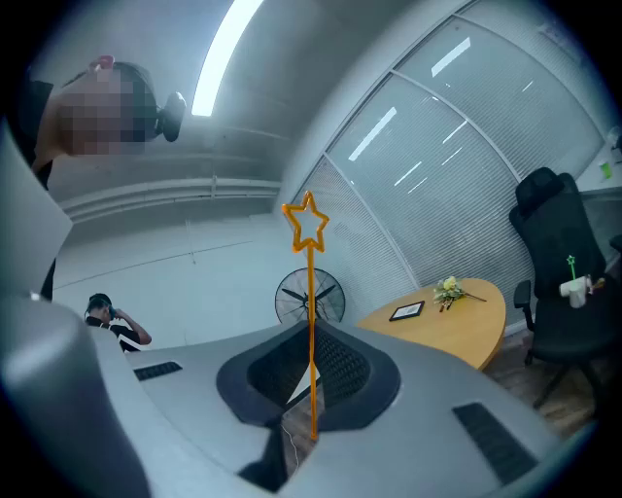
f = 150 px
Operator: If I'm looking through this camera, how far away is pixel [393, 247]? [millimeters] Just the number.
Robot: 1168
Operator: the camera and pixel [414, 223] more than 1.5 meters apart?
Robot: No
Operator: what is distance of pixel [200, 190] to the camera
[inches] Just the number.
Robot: 57.2
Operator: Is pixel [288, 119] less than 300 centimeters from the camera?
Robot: Yes
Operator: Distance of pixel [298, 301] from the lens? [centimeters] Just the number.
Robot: 154.1
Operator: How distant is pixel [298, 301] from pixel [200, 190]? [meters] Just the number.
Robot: 1.752
